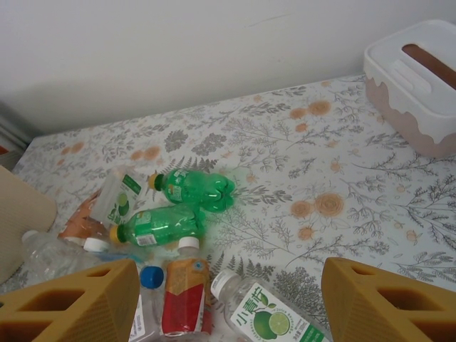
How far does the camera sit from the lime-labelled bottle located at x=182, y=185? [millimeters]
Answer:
Roughly 448 millimeters
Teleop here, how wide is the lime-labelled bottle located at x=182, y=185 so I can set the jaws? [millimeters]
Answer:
Roughly 52 millimeters
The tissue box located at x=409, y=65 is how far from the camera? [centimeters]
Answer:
Roughly 39.3 centimeters
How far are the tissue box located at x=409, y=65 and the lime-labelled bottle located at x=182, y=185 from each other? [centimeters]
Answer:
Roughly 37.5 centimeters
